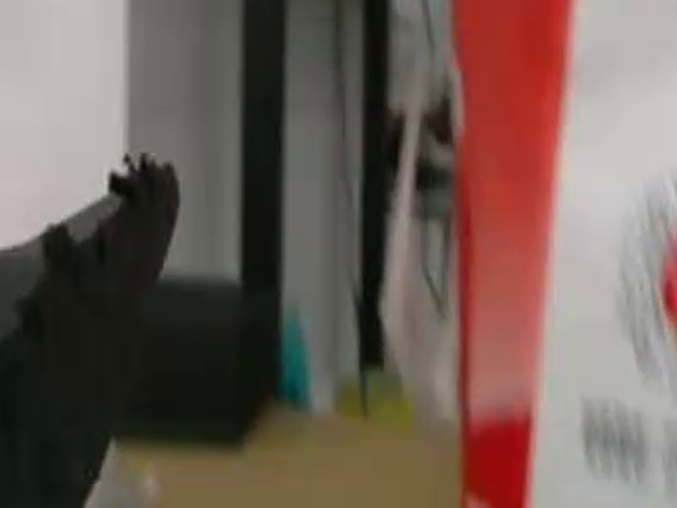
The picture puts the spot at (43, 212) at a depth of 940 mm.
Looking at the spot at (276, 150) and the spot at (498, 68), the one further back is the spot at (276, 150).
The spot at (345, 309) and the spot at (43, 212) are 662 mm apart.
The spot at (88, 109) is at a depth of 920 mm.
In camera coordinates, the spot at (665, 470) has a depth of 211 mm.
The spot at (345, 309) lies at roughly 1507 mm from the camera.
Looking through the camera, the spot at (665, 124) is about 212 mm away.
